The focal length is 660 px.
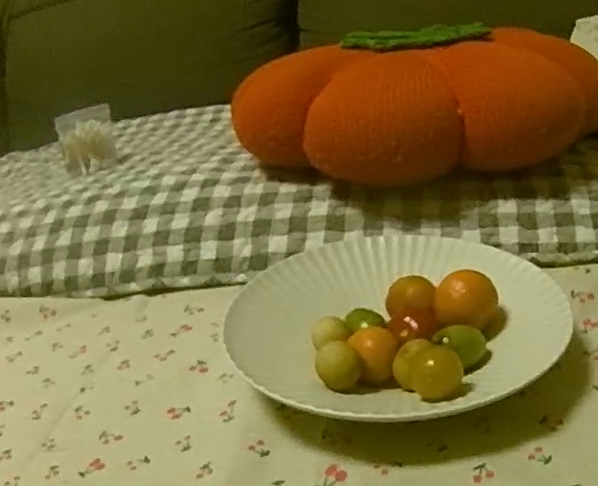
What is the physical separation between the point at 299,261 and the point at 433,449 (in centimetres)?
18.4

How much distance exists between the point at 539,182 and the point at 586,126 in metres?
0.070

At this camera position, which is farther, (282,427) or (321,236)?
(321,236)

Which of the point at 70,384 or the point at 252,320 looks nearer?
the point at 252,320

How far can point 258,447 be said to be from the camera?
1.134 feet

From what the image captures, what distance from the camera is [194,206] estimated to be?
57.6cm

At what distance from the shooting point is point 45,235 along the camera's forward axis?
60.3 centimetres

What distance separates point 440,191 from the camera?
536 millimetres

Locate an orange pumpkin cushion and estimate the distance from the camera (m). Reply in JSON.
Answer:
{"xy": [423, 101], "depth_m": 0.494}

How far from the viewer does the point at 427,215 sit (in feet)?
1.696

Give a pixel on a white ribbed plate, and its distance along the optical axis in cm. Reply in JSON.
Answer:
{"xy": [520, 295], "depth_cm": 40.2}

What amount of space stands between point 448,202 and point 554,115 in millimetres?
112

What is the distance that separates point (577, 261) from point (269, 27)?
719mm

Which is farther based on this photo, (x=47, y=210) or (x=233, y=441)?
(x=47, y=210)

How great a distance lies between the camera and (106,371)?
458 millimetres

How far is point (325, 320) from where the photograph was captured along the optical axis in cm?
39.4

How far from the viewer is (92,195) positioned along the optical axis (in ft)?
2.084

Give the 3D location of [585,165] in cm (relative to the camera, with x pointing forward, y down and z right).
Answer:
(54.7, -7.6, 25.0)

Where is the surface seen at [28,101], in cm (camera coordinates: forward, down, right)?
(115.2, -28.2, -51.0)
